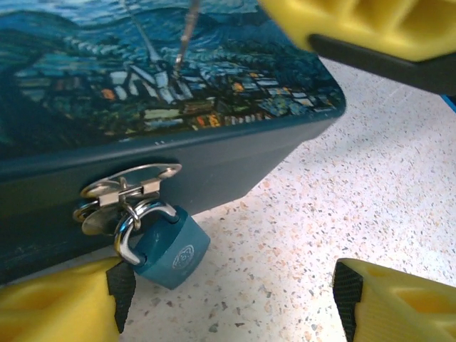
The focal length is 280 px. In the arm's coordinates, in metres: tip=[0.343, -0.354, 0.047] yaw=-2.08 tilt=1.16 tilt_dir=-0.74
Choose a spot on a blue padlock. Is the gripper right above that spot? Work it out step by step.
Blue padlock: pixel (165, 249)
Where the gripper would land: (195, 292)
Error right in the image ≈ -0.023 m
Error up in the image ≈ 0.004 m
Image right, in the arm's axes = (cos(yaw), sin(yaw)) = (cos(-2.08), sin(-2.08)) = (-0.487, -0.873)
Image up, in the arm's axes = (-sin(yaw), cos(yaw)) = (0.873, -0.487)
Move = error right · image right + error up · image up = -0.023 · (-0.487, -0.873) + 0.004 · (0.873, -0.487) = (0.015, 0.018) m
New position = tip + move = (0.343, -0.354) + (0.015, 0.018) = (0.358, -0.336) m
Length of the move = √(0.015² + 0.018²) = 0.023 m
Lined up (within 0.02 m)? 0.023 ≥ 0.02, so no
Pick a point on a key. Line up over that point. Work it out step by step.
Key: pixel (187, 32)
Where the gripper would land: (195, 292)
Error right in the image ≈ -0.036 m
Error up in the image ≈ 0.053 m
Image right, in the arm's axes = (cos(yaw), sin(yaw)) = (cos(-2.08), sin(-2.08)) = (-0.487, -0.873)
Image up, in the arm's axes = (-sin(yaw), cos(yaw)) = (0.873, -0.487)
Move = error right · image right + error up · image up = -0.036 · (-0.487, -0.873) + 0.053 · (0.873, -0.487) = (0.064, 0.006) m
New position = tip + move = (0.343, -0.354) + (0.064, 0.006) = (0.407, -0.348) m
Length of the move = √(0.064² + 0.006²) = 0.064 m
Lined up before the move (within 0.02 m)? 0.064 ≥ 0.02, so no
